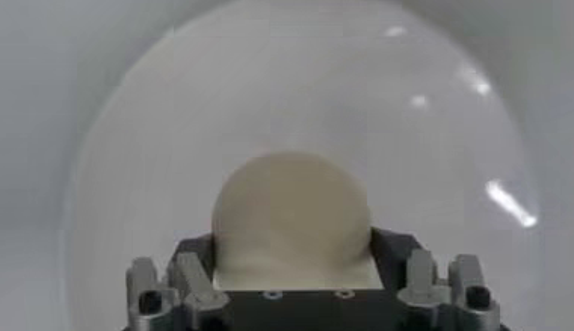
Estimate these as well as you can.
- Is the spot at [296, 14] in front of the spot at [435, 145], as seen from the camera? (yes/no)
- Yes
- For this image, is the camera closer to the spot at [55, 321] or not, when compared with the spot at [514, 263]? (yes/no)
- Yes
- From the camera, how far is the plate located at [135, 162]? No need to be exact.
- 30cm
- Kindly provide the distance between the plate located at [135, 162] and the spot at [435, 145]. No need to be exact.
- 20cm
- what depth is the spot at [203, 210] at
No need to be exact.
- 32cm
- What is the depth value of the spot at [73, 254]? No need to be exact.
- 28cm
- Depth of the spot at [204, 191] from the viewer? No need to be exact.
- 32cm
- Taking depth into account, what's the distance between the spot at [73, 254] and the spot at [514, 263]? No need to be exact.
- 29cm
